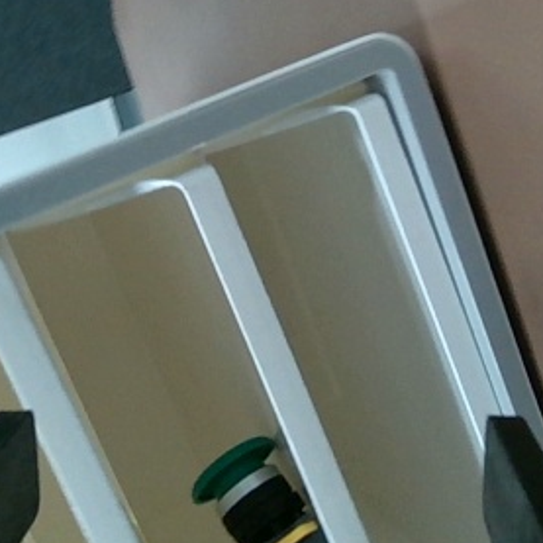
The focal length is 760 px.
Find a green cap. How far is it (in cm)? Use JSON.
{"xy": [238, 463], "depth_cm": 30.5}
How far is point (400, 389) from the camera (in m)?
0.32
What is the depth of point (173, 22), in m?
0.50
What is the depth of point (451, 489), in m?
0.33
